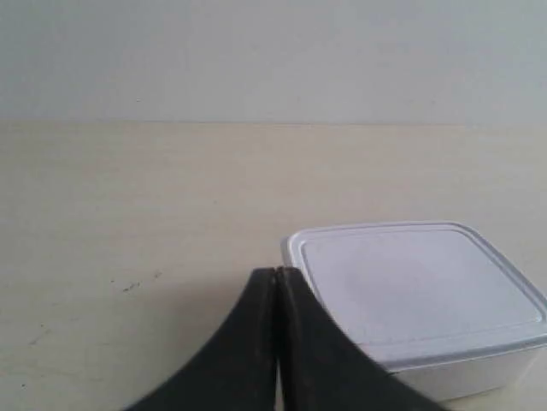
Distance of the spot at pixel 271,100 from camera < 40 inches? Return a boolean. True
So how far is the spot at pixel 100,288 from the container at 419,295 in inches? 10.2
Estimate the real-world distance between the spot at pixel 271,100 and the spot at pixel 50,109. Answer in inches. 13.0
quick q: the container at 419,295 farther from cam than the spot at pixel 61,242? Return a boolean. False
